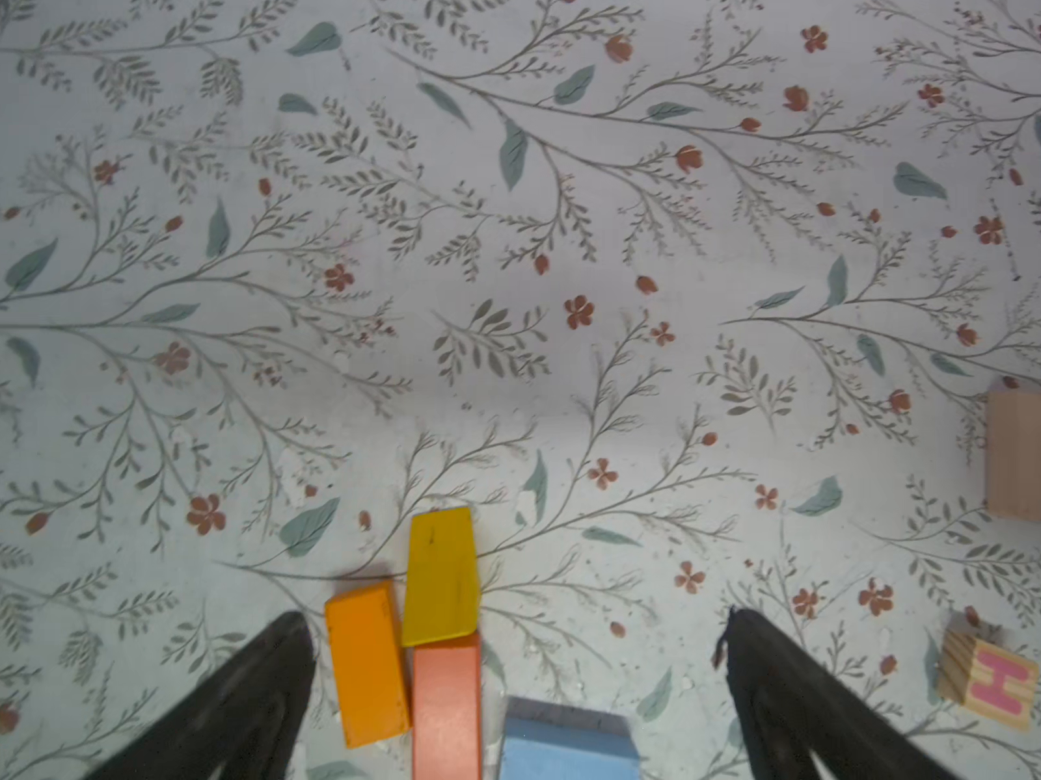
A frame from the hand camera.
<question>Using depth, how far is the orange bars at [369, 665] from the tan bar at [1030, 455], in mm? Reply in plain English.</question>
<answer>The 3D distance between the orange bars at [369, 665] and the tan bar at [1030, 455] comes to 326 mm.</answer>
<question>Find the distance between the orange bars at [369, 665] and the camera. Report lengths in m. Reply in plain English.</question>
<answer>The distance from the camera to the orange bars at [369, 665] is 0.194 m.</answer>
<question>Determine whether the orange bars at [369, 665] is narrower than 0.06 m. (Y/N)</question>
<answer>Y</answer>
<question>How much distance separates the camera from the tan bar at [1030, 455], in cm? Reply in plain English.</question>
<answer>The camera sees the tan bar at [1030, 455] at a depth of 21.3 cm.</answer>
